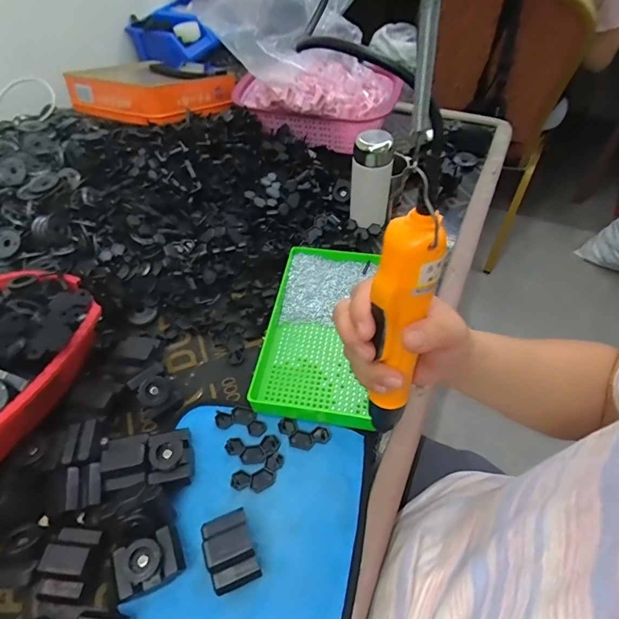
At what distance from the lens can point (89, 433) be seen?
421 millimetres

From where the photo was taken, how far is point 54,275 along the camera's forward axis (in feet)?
1.698

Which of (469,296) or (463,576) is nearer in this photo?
(463,576)

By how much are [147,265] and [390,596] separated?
1.597 feet

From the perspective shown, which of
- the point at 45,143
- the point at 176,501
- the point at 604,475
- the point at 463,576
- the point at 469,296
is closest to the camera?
the point at 604,475

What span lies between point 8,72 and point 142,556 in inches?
61.32

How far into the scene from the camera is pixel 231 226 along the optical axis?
0.613 metres

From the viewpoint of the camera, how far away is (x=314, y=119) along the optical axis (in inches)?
29.73

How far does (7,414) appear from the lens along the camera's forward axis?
0.375 meters

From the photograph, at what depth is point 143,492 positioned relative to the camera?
38.9cm

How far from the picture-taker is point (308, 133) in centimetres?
78.7

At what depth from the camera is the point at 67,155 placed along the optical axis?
626mm

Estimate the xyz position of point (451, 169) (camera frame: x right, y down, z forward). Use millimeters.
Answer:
(246, -243, 720)

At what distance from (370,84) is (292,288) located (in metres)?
0.480

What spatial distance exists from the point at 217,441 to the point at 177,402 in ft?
0.222

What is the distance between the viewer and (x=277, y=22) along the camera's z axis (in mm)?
825

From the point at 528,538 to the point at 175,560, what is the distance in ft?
0.933

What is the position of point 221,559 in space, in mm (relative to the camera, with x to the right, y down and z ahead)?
(-74, 211, 351)

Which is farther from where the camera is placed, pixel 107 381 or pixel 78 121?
pixel 78 121

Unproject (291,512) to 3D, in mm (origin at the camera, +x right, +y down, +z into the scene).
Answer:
(-18, 199, 407)

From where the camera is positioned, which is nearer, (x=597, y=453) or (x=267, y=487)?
(x=597, y=453)

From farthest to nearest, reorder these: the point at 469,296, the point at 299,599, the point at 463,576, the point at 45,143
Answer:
the point at 469,296
the point at 45,143
the point at 299,599
the point at 463,576

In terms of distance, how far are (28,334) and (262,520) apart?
29.0 centimetres
